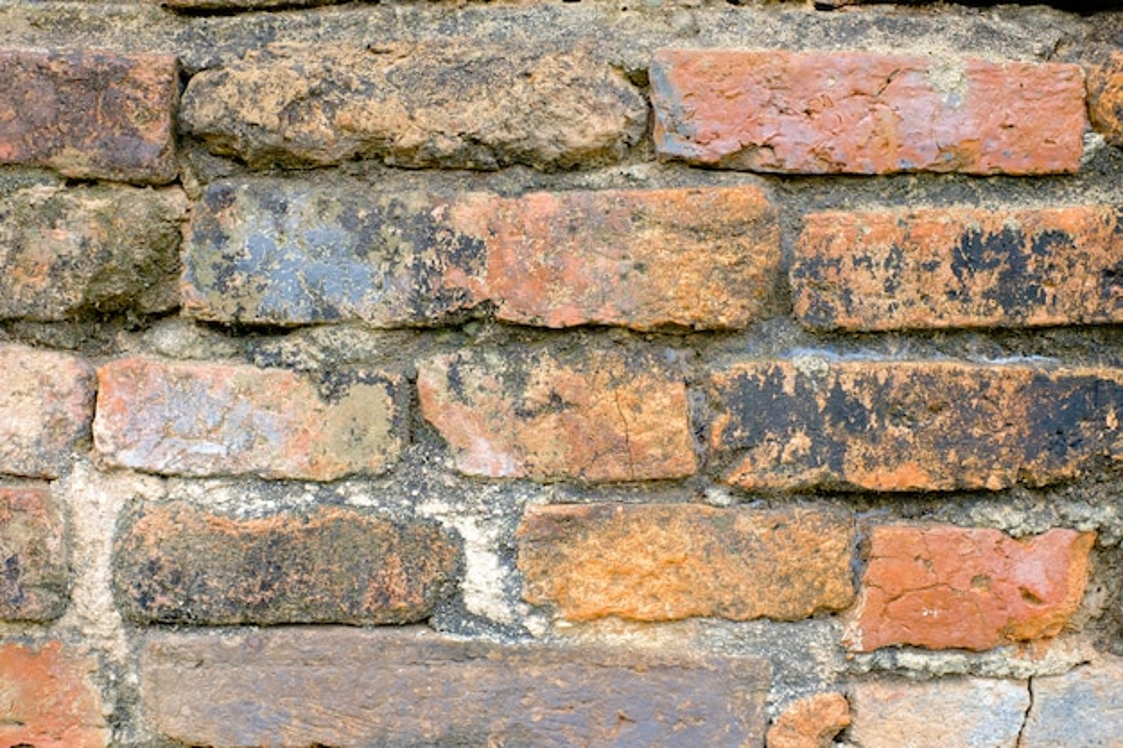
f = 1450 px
- Roughly how long would you say the weathered brick at [415, 104] is? Reply in plain English.
- About 7.5 inches, I think.
- How far is the weathered brick at [415, 104] away from the orange brick at [865, 112]? Reply in plain English.
- It comes to 7.3 inches.
- The brick at [479, 255]: how long? Reply in plain English.
- Roughly 9.5 inches.
